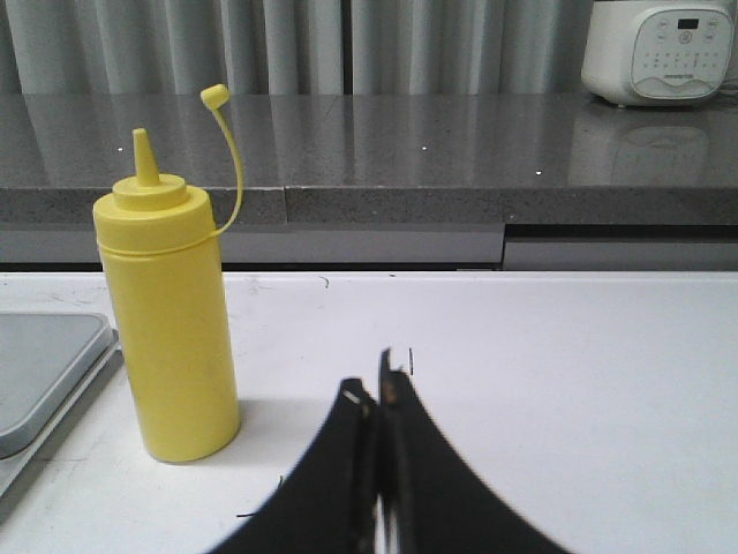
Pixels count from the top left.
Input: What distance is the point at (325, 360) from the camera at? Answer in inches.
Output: It's roughly 18.3 in from the lens.
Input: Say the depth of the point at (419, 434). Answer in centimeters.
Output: It's 8.7 cm away.
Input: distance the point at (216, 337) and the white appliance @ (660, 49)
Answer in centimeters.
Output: ~75.0 cm
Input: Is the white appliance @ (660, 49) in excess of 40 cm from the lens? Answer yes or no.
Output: yes
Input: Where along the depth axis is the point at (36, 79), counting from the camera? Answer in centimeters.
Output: Roughly 112.7 cm.
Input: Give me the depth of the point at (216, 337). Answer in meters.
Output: Looks like 0.344 m.
